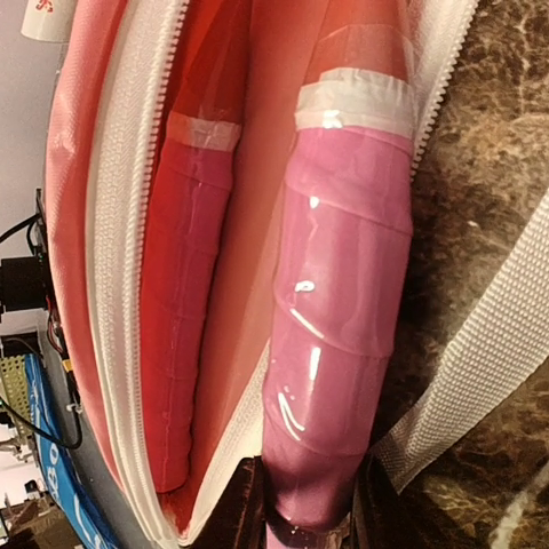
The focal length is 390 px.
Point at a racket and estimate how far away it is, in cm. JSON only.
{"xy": [340, 343], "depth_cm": 7.0}
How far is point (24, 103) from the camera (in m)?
0.433
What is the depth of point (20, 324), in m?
0.585
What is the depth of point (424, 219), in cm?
8.2
